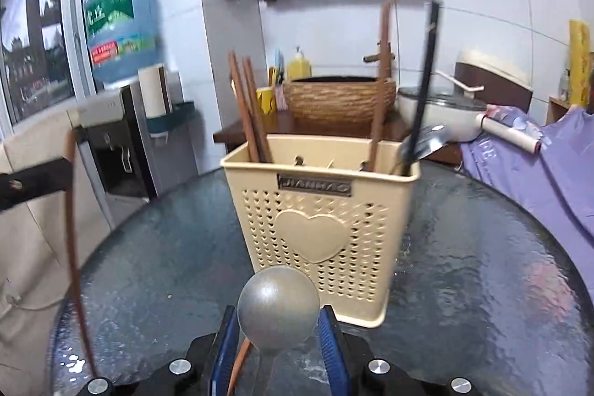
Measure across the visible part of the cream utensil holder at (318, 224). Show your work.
Actual span ≈ 13.1 cm
Opposite edges: (233, 199), (401, 239)
Span in the image = √((401 - 233)² + (239 - 199)²) = 173 px
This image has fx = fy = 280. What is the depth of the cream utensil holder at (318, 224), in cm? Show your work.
Distance from the camera = focal length · actual span / span in the image = 280 · 13.1 / 173 = 21.2 cm
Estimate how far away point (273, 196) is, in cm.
20.4
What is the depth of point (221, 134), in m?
0.905
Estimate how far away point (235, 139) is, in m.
0.891
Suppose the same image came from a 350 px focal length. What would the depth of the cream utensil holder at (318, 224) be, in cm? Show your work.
Distance from the camera = focal length · actual span / span in the image = 350 · 13.1 / 173 = 26.5 cm
